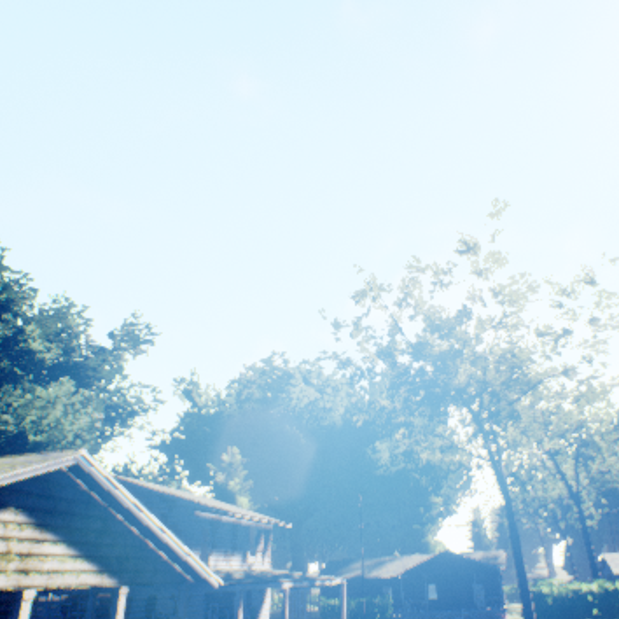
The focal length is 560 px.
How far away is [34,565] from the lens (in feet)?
32.2

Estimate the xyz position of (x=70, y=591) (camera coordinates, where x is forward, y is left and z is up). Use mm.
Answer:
(15281, 6139, -7541)

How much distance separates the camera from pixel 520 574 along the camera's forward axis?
29686 mm

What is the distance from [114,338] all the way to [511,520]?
3546cm

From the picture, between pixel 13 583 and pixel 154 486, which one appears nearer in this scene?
pixel 13 583

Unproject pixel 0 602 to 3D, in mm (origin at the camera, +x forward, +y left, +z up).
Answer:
(14999, 7699, -7564)

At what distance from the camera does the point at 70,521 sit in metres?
10.7

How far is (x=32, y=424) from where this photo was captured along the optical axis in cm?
3776

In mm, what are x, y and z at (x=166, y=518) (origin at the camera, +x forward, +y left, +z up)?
(29282, 7041, -10889)

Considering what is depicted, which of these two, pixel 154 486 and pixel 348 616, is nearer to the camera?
pixel 154 486

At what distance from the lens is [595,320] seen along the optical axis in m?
28.1

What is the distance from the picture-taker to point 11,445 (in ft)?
130

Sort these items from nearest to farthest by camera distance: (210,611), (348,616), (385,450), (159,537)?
(159,537) → (210,611) → (348,616) → (385,450)

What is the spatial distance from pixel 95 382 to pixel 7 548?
41.5 m

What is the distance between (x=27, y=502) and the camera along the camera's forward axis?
9907mm

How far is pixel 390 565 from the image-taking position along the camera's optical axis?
6232 centimetres

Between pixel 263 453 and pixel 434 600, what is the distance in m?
32.0

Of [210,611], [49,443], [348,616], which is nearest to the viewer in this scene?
[210,611]

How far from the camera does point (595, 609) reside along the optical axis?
43.8 metres

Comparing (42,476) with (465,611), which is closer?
(42,476)

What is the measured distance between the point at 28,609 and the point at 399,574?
173 ft

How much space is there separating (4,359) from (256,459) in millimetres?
40928

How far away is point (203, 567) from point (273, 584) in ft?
40.4
